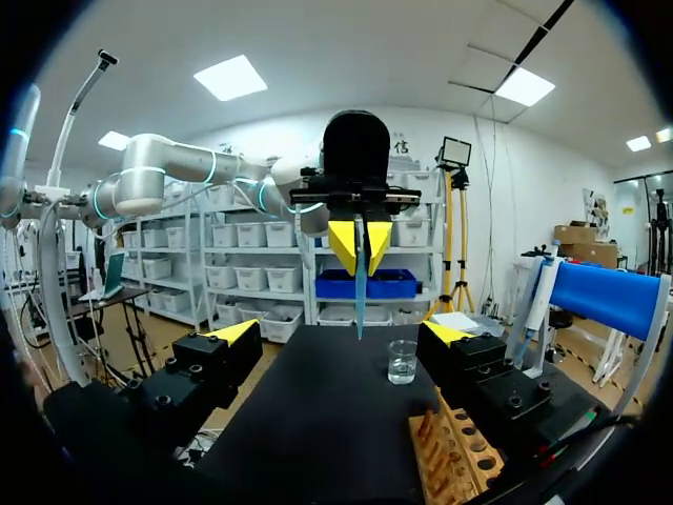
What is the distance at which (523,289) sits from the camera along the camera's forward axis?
2.115 m

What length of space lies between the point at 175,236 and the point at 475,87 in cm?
371.9

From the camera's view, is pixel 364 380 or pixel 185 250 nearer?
pixel 364 380

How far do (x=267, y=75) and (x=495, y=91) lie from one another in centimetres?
240.2

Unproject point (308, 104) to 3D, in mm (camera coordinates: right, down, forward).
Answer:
(-389, -1684, 2258)

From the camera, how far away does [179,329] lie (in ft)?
6.549

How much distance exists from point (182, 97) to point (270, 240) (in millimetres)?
2017

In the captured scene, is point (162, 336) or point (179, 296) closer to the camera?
point (162, 336)

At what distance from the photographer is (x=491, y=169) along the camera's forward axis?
2178 mm

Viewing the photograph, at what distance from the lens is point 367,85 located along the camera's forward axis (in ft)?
6.242

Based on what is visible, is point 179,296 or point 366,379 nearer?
point 366,379

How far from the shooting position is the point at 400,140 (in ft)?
7.489

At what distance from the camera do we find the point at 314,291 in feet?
6.170

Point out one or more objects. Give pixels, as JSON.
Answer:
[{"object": "thin blue pipette", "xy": [360, 284]}]

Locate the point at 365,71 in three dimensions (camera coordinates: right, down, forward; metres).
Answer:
(0.234, -1.683, 1.650)

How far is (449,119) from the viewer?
220.5 cm

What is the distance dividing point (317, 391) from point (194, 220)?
2665 millimetres

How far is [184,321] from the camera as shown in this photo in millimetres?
2089
